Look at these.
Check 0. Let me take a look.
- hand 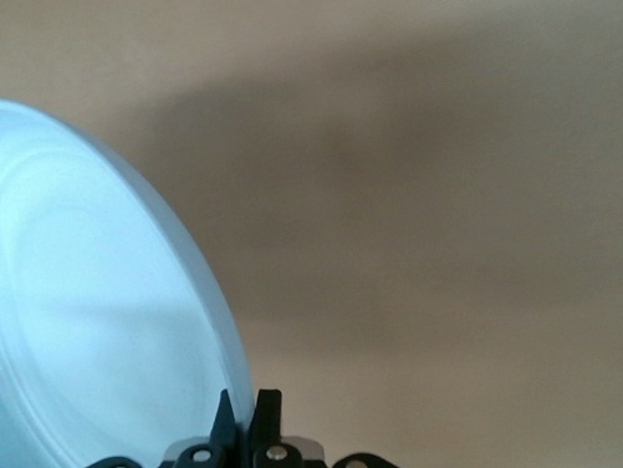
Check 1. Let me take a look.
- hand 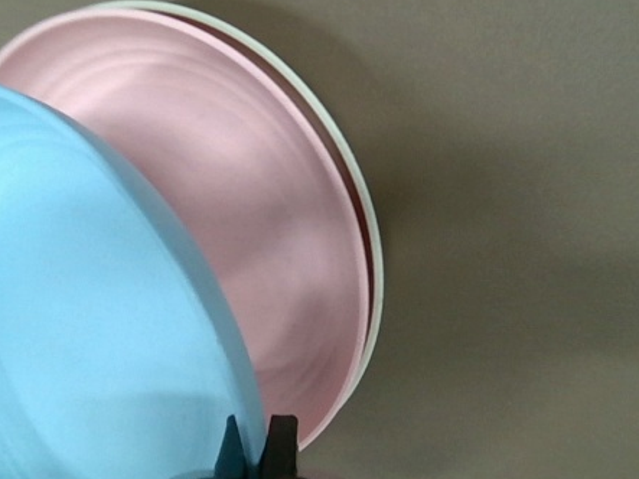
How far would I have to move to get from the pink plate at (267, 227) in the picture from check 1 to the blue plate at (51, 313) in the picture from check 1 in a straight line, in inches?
3.6in.
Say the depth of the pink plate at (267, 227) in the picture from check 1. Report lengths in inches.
8.9in.
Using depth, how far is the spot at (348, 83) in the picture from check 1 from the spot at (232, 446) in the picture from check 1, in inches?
5.4in.
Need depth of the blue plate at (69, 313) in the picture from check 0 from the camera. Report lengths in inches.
7.2in.
